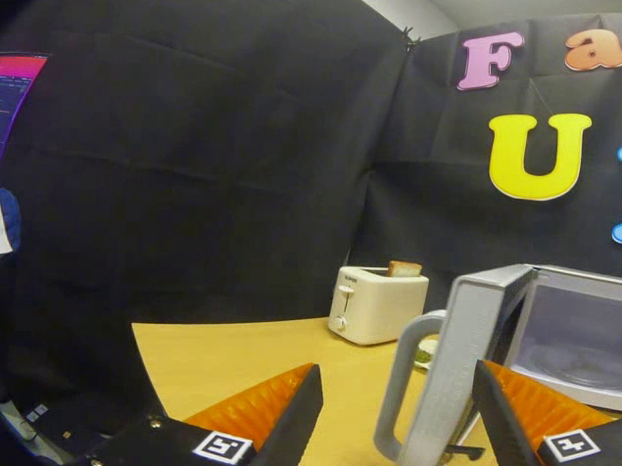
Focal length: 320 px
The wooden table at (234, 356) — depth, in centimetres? around 49.2 centimetres
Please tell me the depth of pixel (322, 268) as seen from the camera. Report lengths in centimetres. around 111.3 centimetres
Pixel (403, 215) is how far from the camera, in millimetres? around 1053 millimetres
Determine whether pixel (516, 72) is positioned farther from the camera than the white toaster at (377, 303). yes
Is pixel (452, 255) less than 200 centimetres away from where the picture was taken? yes
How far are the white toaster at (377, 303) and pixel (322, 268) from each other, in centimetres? around 51.8 centimetres
